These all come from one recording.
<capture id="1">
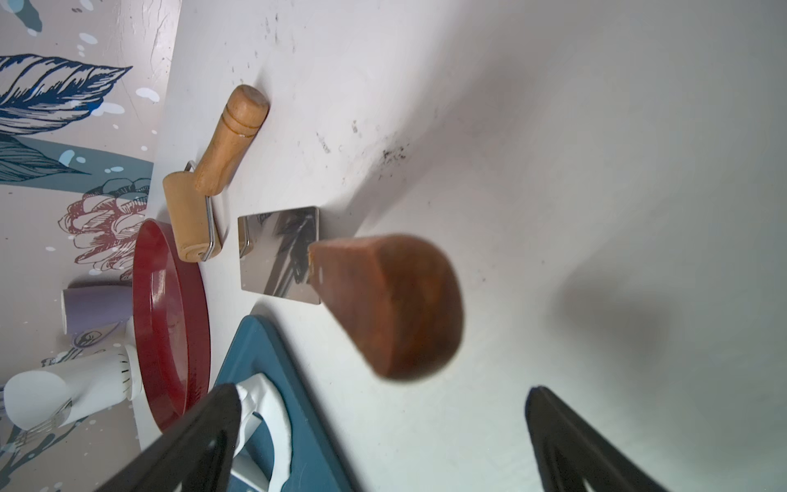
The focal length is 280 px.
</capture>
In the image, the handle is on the left.
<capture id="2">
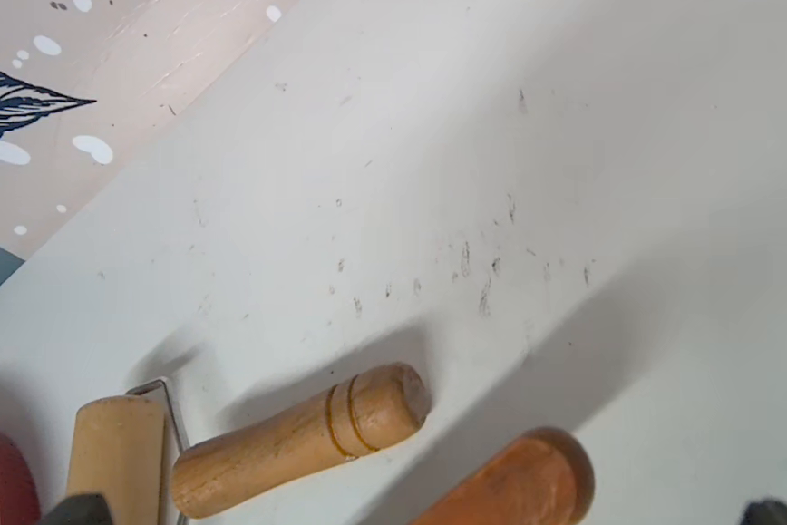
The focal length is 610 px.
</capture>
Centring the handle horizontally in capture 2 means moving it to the left.
